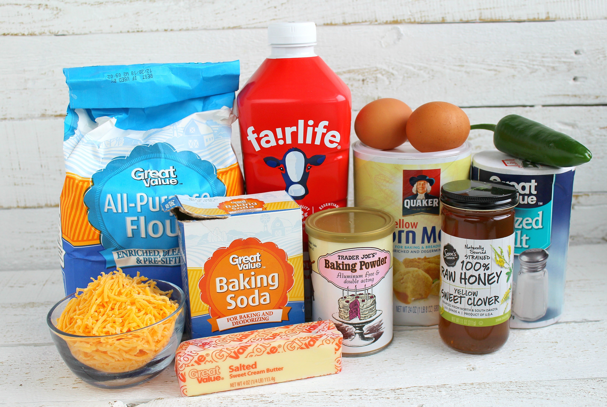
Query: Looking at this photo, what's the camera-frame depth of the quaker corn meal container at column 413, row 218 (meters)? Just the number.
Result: 0.634
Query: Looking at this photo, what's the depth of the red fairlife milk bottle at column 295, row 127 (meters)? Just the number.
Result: 0.637
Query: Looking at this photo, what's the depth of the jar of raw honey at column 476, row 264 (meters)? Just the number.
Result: 0.591
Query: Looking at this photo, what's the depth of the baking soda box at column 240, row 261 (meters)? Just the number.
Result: 0.601
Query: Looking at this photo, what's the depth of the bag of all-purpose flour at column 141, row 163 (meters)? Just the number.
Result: 0.640
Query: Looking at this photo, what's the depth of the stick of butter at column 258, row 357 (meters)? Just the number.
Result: 0.574
